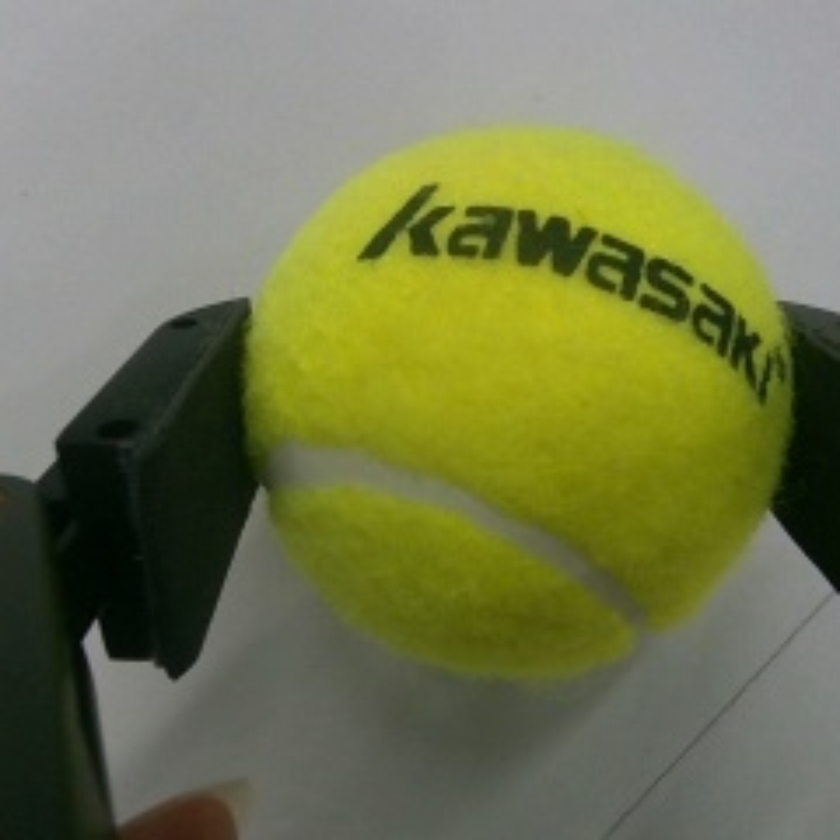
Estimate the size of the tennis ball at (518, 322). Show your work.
True size ≈ 6.3 cm
Opposite edges: (518, 127), (518, 677)
Size in the image = 677 − 127 = 550 px
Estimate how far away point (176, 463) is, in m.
0.079
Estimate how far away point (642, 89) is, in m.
0.143
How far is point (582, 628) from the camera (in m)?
0.084
